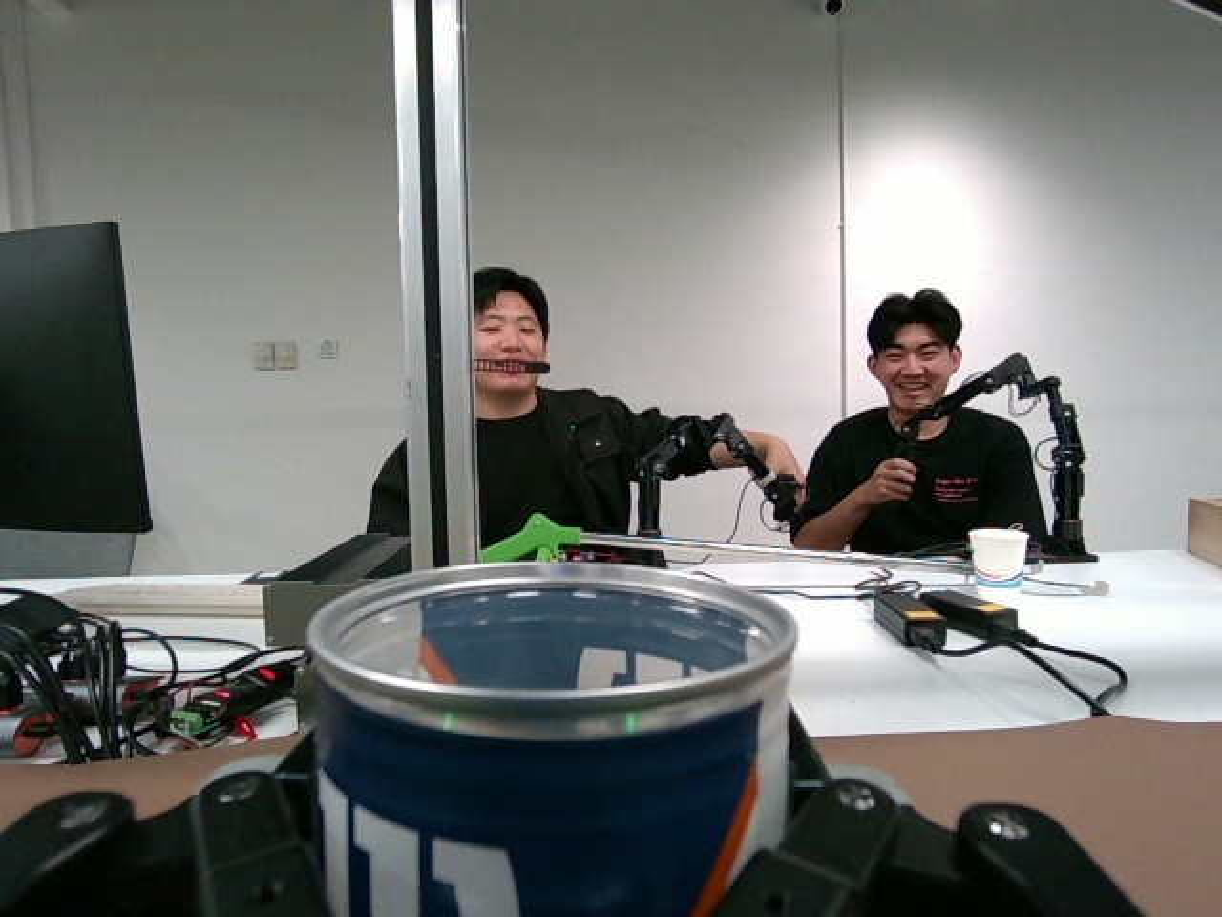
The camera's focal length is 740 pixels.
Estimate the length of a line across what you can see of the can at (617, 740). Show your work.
Real span ≈ 6.9 cm
Edge pixels: (316, 740), (785, 740)
Span in the image = 785 - 316 = 469 px
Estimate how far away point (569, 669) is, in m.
0.159
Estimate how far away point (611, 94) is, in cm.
328.6
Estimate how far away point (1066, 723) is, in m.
0.554
